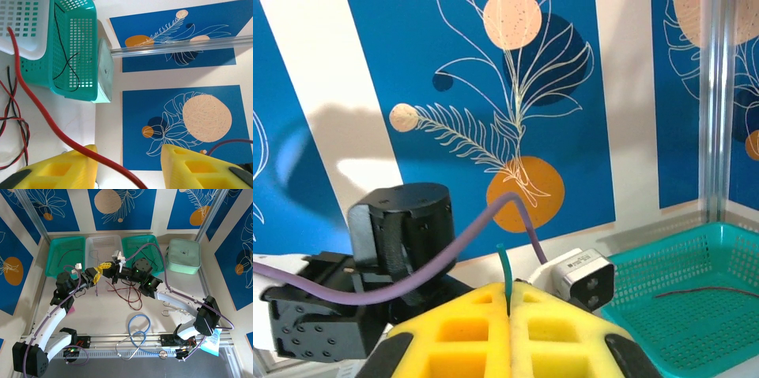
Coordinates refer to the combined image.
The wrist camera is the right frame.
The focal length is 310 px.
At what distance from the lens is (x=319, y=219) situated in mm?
570

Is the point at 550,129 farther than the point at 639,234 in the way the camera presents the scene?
No

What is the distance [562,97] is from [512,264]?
1.177 ft

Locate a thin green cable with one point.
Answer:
(506, 270)

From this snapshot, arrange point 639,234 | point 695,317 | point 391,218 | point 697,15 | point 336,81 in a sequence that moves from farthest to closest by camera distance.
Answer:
1. point 639,234
2. point 697,15
3. point 695,317
4. point 336,81
5. point 391,218

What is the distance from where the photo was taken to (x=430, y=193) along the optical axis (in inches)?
8.73

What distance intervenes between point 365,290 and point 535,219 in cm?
46.2

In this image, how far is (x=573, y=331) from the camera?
0.069 m

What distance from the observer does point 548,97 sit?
0.584 metres

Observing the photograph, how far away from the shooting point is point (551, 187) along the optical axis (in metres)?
0.636

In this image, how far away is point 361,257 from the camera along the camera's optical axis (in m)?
0.212

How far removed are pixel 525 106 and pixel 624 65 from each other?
0.207m

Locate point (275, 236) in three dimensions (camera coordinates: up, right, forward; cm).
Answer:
(-8.8, -42.0, 56.5)

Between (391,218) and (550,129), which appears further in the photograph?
(550,129)

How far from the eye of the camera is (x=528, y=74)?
0.567 meters

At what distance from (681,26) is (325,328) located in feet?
2.379

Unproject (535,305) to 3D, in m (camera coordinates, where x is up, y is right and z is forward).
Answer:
(-0.029, 0.007, 0.076)

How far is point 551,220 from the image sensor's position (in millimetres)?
657
